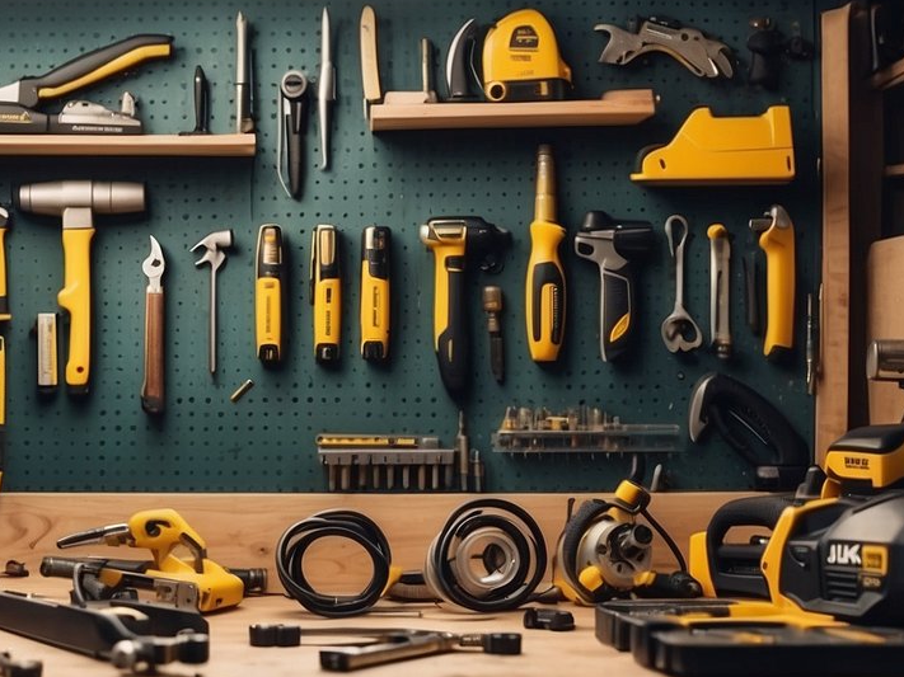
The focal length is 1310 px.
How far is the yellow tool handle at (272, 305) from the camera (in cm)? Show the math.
Opposite edges: (270, 224), (268, 368)
True span ≈ 29.7 cm
Span in the image = √((270 − 268)² + (368 − 224)²) = 144 px
Depth = focal length × true span ÷ span in the image = 1310 × 29.7 ÷ 144 = 270.2 cm
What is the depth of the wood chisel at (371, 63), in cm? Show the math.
Opposite edges: (360, 13), (370, 121)
True span ≈ 22.4 cm
Span in the image = √((370 − 360)² + (121 − 13)²) = 108 px
Depth = focal length × true span ÷ span in the image = 1310 × 22.4 ÷ 108 = 271.7 cm
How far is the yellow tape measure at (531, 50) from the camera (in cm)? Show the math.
Opposite edges: (526, 8), (526, 102)
True span ≈ 18.7 cm
Span in the image = 102 − 8 = 94 px
Depth = focal length × true span ÷ span in the image = 1310 × 18.7 ÷ 94 = 260.6 cm
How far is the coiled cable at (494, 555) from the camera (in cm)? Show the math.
Opposite edges: (426, 559), (548, 559)
True span ≈ 20.8 cm
Span in the image = 548 − 426 = 122 px
Depth = focal length × true span ÷ span in the image = 1310 × 20.8 ÷ 122 = 223.3 cm
